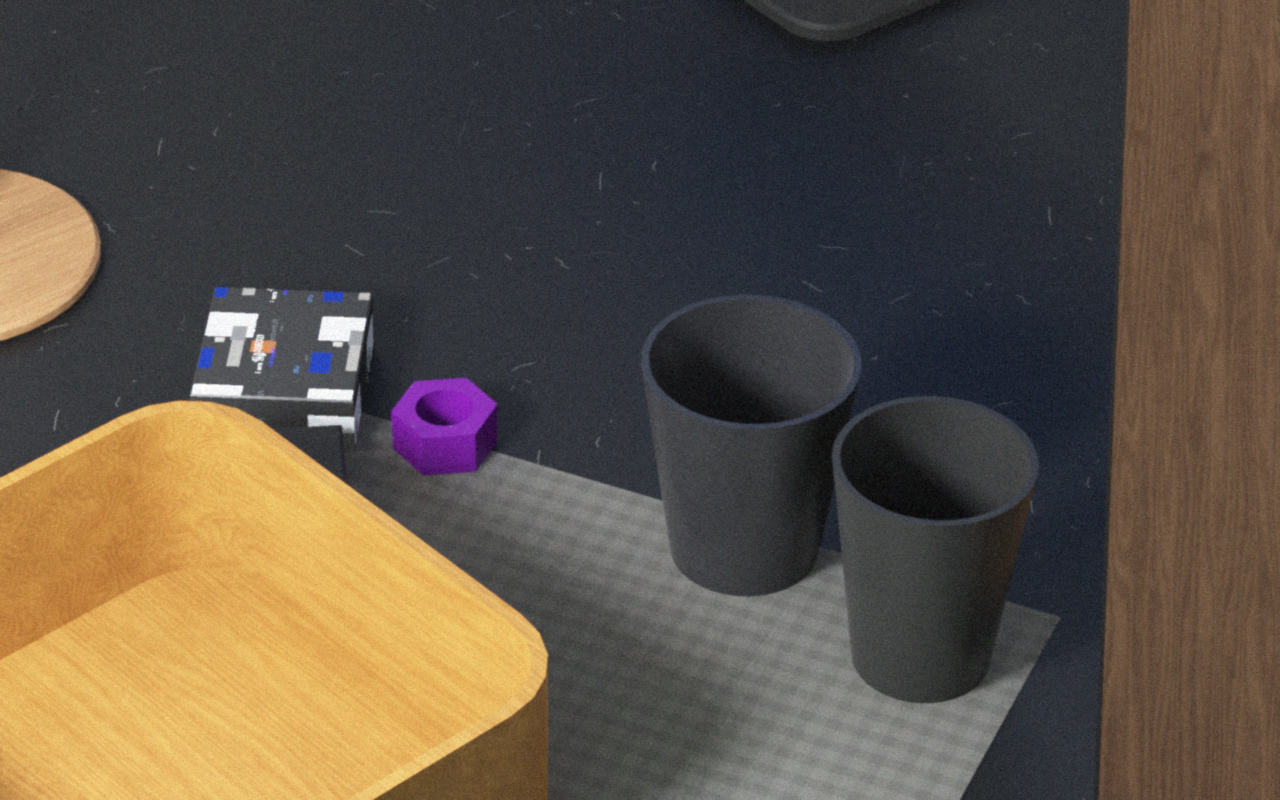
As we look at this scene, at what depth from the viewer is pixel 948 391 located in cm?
170.2

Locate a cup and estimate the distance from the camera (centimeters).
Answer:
(924,568), 149.1 centimeters

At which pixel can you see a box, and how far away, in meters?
[288,356], 1.670 meters

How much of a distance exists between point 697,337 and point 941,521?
0.16m

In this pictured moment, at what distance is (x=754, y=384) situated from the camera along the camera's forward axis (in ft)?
5.28

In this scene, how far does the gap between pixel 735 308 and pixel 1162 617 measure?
1.15 metres

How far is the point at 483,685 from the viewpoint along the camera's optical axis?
148.7cm

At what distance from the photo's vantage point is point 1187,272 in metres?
2.99

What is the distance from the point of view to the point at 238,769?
150.7 cm

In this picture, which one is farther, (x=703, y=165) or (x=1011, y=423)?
(x=703, y=165)

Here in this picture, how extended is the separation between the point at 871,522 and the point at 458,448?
22.8cm

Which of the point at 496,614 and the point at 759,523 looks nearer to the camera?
the point at 496,614

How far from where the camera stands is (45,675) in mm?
1547

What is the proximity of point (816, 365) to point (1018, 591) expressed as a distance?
12.3cm

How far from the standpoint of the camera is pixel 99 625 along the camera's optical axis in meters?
1.57

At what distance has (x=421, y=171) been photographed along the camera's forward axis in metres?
1.83

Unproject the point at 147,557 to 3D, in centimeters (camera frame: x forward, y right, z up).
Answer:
(158.6, -19.7, -6.3)

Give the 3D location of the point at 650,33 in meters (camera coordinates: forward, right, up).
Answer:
(1.923, 0.005, 0.178)

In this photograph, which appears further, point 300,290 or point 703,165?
point 703,165
